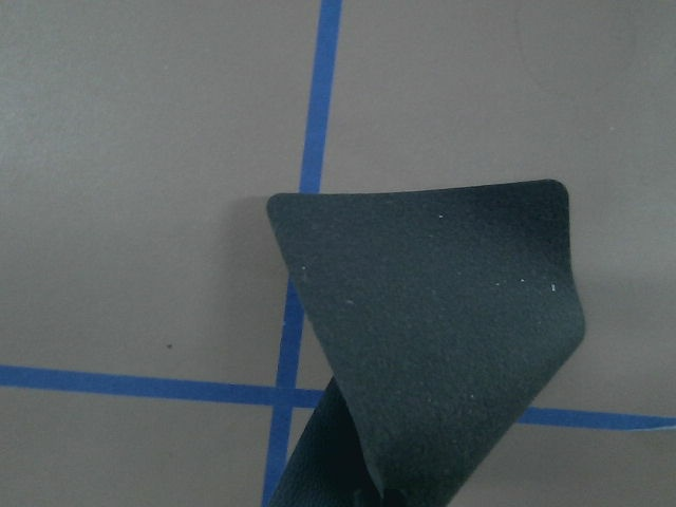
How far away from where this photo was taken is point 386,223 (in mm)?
229

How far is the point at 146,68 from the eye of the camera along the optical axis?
0.213 m

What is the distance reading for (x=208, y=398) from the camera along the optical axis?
9.14 inches

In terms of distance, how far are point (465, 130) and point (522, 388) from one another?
0.405ft

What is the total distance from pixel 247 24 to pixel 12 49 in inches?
3.94

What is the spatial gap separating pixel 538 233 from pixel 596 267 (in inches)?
1.49

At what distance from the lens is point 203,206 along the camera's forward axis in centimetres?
22.3

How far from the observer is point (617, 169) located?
250mm

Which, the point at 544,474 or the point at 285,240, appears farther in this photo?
the point at 544,474

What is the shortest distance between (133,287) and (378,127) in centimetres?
13.6

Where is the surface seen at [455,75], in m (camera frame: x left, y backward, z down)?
(-0.056, -0.234, -0.084)

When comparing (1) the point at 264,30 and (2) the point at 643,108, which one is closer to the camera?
(1) the point at 264,30

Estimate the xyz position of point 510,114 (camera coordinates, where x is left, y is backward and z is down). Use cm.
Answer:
(-8.5, -23.9, -6.7)

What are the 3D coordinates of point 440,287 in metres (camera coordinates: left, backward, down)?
(-0.046, -0.218, 0.016)

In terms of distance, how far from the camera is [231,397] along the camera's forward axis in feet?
0.767

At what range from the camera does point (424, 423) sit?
7.57 inches

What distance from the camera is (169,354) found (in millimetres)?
228

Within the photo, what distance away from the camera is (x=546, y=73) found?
24.0cm

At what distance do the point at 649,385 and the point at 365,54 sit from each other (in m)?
0.225

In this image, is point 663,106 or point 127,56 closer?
point 127,56

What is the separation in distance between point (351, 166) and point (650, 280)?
0.170 metres
